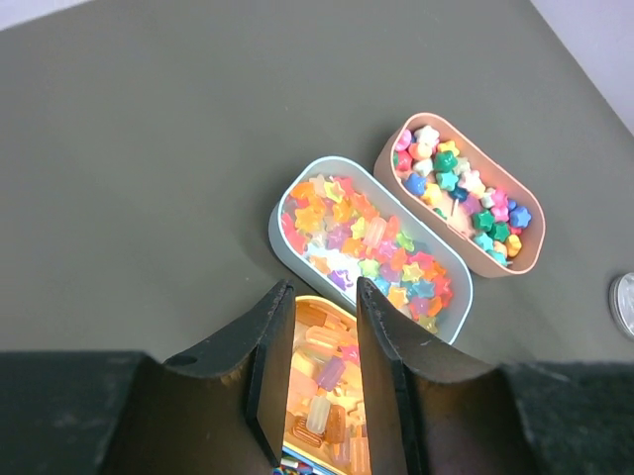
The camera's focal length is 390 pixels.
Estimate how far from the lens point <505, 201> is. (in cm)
about 41.8 cm
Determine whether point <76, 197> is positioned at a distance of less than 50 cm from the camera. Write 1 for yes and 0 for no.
1
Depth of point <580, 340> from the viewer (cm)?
about 44.4 cm
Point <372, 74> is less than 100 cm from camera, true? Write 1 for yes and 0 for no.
1
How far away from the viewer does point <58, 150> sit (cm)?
about 29.0 cm
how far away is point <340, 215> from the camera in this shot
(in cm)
about 34.2 cm
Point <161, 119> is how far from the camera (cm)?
about 32.5 cm
